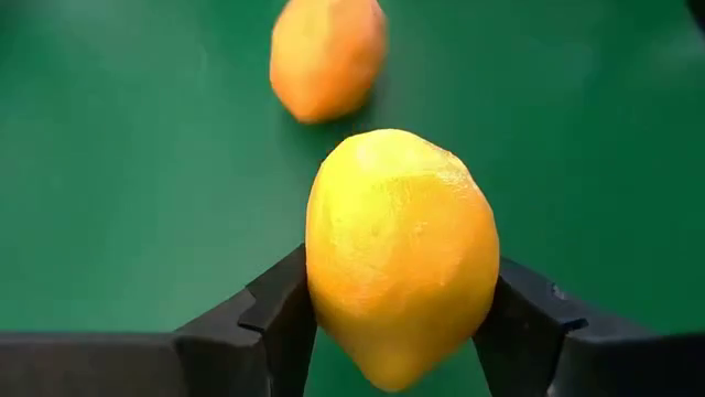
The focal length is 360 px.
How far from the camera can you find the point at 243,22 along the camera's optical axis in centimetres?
22.1

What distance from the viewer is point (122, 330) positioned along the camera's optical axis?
146 millimetres

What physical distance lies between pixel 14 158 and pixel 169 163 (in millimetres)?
75

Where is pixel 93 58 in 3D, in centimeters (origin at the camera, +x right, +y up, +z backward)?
(-15.1, 8.2, -20.2)

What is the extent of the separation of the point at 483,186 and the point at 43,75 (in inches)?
9.72

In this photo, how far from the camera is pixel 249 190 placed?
0.577ft

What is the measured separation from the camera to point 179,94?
196mm

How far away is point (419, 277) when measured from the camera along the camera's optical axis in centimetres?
7.1

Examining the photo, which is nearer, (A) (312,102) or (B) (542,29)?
(A) (312,102)

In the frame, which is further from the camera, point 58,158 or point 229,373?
point 58,158

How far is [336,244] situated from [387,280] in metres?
0.013

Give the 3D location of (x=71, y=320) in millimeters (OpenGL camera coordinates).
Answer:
(-118, -49, -146)

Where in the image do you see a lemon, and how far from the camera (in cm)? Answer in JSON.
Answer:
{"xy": [399, 254], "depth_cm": 7.1}

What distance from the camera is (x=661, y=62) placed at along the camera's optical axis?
0.762ft

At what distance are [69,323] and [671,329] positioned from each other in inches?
10.35

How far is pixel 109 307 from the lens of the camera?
149 mm

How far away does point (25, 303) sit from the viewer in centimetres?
14.8

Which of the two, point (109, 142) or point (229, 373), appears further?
point (109, 142)
